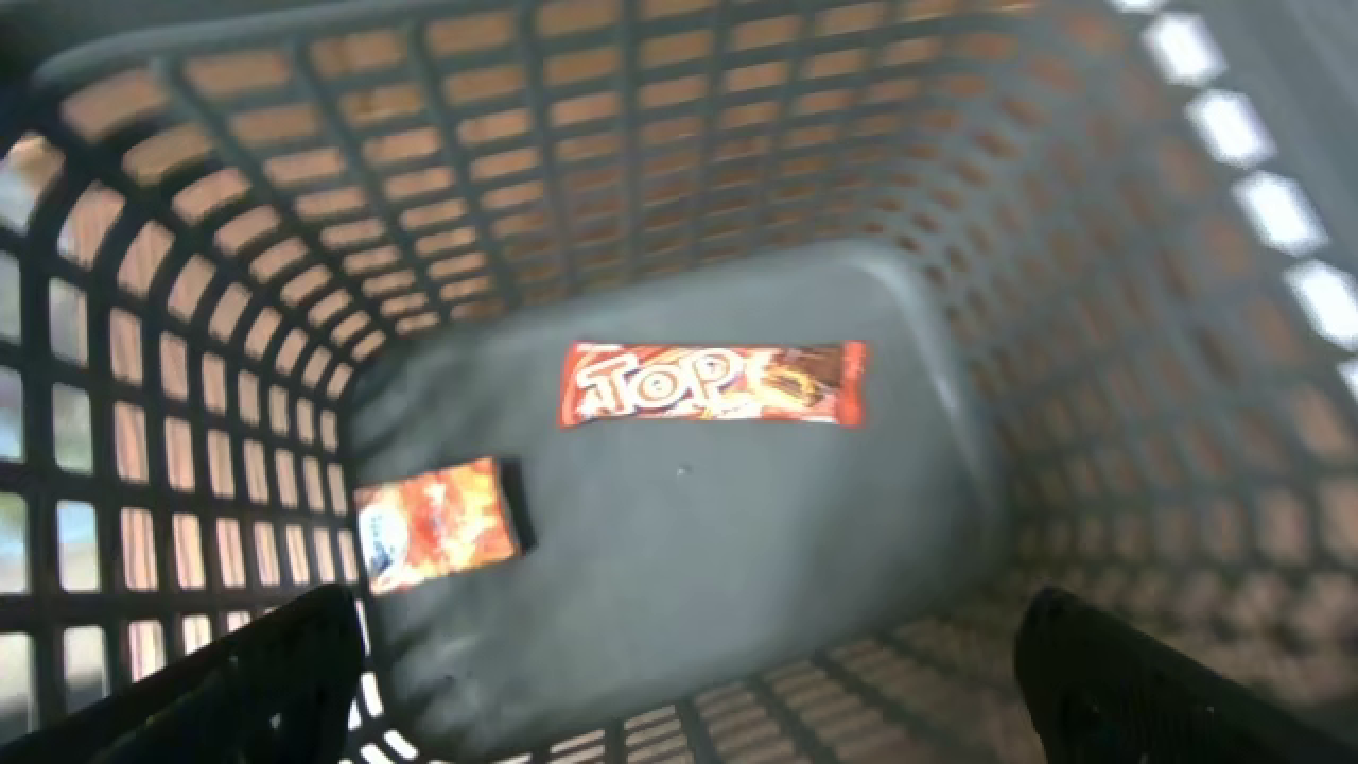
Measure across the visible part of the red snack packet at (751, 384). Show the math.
Physical size ≈ 17.4 cm
Opposite edges: (563, 384), (860, 384)
Size in the image = 860 - 563 = 297 px
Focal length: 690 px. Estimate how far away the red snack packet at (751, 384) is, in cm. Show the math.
Distance = focal length · physical size / size in the image = 690 · 17.4 / 297 = 40.4 cm
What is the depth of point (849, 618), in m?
0.370
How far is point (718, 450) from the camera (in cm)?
39.9
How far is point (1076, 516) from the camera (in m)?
0.347
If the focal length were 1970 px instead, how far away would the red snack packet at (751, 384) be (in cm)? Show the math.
Distance = focal length · physical size / size in the image = 1970 · 17.4 / 297 = 115.4 cm
